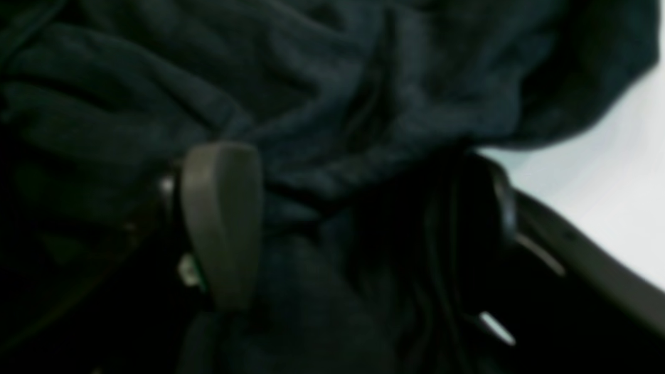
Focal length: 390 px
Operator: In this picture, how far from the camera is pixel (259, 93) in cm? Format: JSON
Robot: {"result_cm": 12.1}
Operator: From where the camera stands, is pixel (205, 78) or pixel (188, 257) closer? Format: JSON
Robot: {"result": "pixel (188, 257)"}
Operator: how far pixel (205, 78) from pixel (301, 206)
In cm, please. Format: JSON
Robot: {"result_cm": 5.4}
